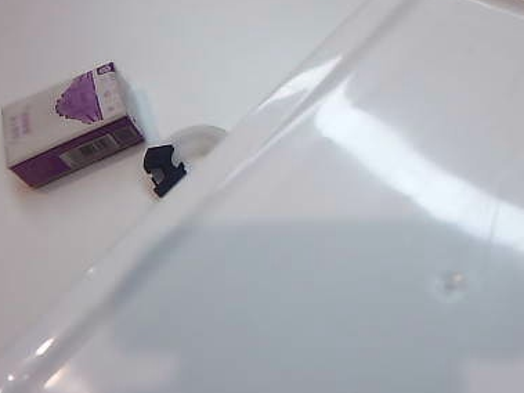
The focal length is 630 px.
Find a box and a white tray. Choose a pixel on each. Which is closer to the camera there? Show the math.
Box: at (76, 122), depth ≈ 36.2 cm
White tray: at (472, 266), depth ≈ 28.7 cm
Compare the depths: 28.7 < 36.2
Closer to the camera: white tray
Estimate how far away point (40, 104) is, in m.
0.376
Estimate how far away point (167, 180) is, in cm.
33.7
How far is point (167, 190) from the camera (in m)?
0.334
